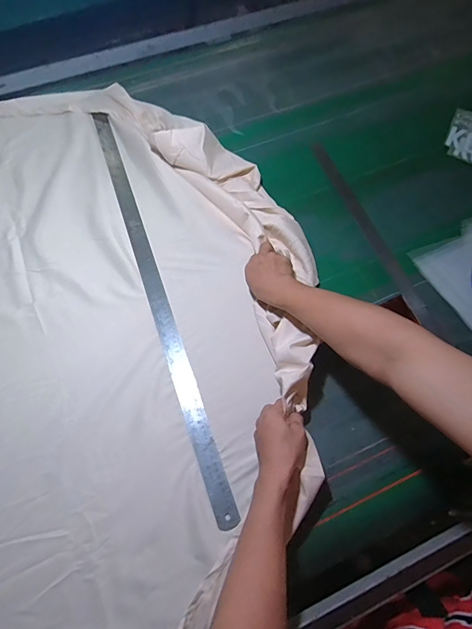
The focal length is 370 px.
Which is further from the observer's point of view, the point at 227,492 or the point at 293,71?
the point at 293,71

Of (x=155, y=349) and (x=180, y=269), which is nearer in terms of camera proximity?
(x=155, y=349)

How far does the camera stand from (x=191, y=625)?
504 mm

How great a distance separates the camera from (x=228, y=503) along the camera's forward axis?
568mm

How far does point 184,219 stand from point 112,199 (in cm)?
16.6

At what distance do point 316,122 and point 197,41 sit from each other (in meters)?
0.451

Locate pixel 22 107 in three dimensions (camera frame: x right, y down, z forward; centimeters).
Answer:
(-51.9, -50.4, 91.2)

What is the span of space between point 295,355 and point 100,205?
529mm

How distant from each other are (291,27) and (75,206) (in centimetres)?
85.3

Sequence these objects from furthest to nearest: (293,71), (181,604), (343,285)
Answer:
1. (293,71)
2. (343,285)
3. (181,604)

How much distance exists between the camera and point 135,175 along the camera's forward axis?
823mm

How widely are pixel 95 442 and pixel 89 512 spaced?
0.328ft

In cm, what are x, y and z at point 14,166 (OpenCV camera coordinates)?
(-50.1, -33.3, 84.6)

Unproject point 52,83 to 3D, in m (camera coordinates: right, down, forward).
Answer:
(-0.483, -0.611, 0.989)

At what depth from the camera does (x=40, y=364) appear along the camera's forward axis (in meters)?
0.652

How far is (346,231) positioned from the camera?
2.536 ft

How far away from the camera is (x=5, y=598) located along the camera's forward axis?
1.700 feet

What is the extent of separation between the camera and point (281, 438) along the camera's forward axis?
526 millimetres

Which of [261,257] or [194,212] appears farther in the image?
[194,212]

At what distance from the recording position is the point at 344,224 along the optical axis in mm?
784

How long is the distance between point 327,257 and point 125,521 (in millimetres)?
587

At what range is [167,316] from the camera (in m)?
0.696

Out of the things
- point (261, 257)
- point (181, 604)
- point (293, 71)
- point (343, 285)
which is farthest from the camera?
point (293, 71)
